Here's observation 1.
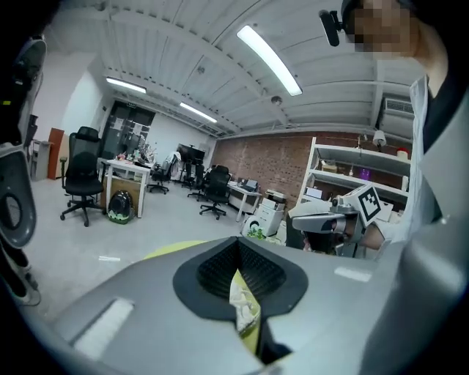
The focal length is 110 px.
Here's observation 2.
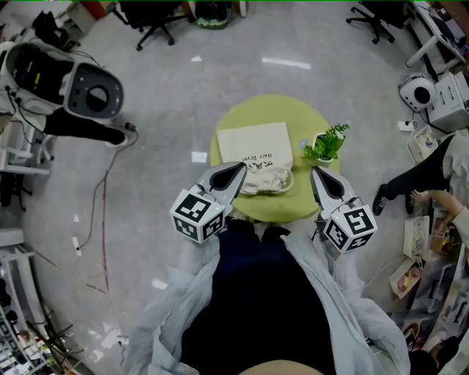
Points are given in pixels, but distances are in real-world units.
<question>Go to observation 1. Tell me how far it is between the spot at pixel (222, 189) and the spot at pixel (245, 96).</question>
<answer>About 2.34 m</answer>
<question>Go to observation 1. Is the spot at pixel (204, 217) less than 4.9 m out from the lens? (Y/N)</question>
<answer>Y</answer>
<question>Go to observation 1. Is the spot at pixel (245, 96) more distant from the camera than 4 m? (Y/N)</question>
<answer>N</answer>
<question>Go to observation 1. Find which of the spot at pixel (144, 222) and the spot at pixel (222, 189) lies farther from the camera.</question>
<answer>The spot at pixel (222, 189)</answer>
